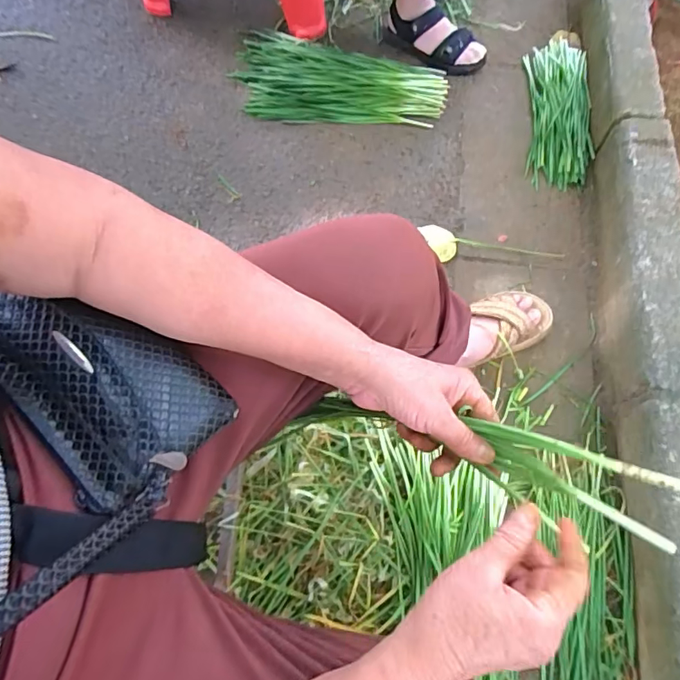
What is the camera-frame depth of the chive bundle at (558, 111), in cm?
101.7
